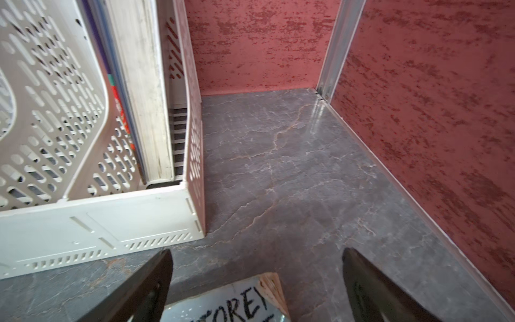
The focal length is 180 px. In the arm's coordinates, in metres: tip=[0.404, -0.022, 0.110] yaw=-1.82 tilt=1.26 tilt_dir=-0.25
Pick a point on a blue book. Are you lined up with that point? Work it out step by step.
Blue book: pixel (231, 304)
Going straight down, the gripper lands at: (253, 289)
Gap right in the image: about -0.016 m
Gap up in the image: about -0.007 m
Image right, in the arm's axes = (cos(yaw), sin(yaw)) = (cos(-1.82), sin(-1.82)) = (-0.247, -0.969)
Image up, in the arm's axes = (-sin(yaw), cos(yaw)) = (0.969, -0.247)
Move = gap right * image right + gap up * image up = -0.016 * (-0.247, -0.969) + (-0.007) * (0.969, -0.247) = (-0.003, 0.017) m
Target = tip + move = (0.404, -0.022) + (-0.003, 0.017) = (0.401, -0.005) m
Length of the move = sqrt((-0.003)^2 + 0.017^2) = 0.017 m
Lined up (within 0.02 m)? 0.017 < 0.02, so yes
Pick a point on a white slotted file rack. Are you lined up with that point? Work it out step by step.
White slotted file rack: pixel (91, 223)
Going straight down, the gripper lands at: (253, 289)
Gap right in the image: about -0.126 m
Gap up in the image: about 0.033 m
Image right, in the arm's axes = (cos(yaw), sin(yaw)) = (cos(-1.82), sin(-1.82)) = (-0.247, -0.969)
Image up, in the arm's axes = (-sin(yaw), cos(yaw)) = (0.969, -0.247)
Move = gap right * image right + gap up * image up = -0.126 * (-0.247, -0.969) + 0.033 * (0.969, -0.247) = (0.063, 0.114) m
Target = tip + move = (0.404, -0.022) + (0.063, 0.114) = (0.467, 0.092) m
Length of the move = sqrt(0.063^2 + 0.114^2) = 0.130 m
Lined up (within 0.02 m)? 0.130 >= 0.02, so no
